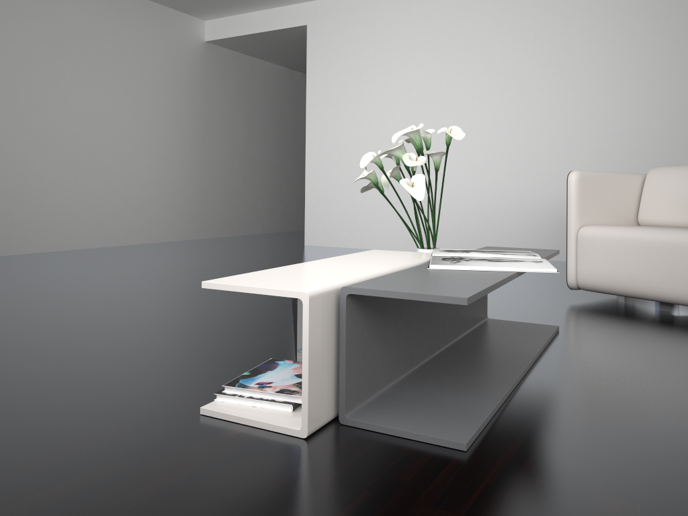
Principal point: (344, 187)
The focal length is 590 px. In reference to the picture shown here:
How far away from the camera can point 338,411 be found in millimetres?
1353

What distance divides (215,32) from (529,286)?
475cm

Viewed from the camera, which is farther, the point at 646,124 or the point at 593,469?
the point at 646,124

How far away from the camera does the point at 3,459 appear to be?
1.16m

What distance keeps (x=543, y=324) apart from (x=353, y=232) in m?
3.50

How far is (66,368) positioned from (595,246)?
2349 mm

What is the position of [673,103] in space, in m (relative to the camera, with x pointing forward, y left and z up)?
(4.41, -2.46, 0.62)

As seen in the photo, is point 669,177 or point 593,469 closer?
point 593,469

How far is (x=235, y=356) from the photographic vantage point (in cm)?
191

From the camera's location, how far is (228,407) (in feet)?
4.61

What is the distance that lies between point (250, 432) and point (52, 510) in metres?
0.43

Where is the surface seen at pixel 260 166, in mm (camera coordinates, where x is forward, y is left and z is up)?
(7669, 1084, 260)

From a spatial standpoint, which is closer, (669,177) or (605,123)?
(669,177)

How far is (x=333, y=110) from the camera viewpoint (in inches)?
232

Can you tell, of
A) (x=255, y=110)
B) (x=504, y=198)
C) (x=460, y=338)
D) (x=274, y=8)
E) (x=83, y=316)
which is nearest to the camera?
(x=460, y=338)

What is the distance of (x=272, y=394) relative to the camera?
142 centimetres

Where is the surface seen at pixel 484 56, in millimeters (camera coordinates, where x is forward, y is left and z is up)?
(5141, -1223, 1138)

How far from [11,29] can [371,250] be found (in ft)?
13.6

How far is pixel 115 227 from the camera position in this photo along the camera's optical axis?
573cm

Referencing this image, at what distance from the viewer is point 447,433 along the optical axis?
1263 mm

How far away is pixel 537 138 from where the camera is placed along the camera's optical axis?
4909 millimetres

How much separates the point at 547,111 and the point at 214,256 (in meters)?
2.99

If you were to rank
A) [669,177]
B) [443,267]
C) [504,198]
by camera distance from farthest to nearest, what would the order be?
[504,198]
[669,177]
[443,267]
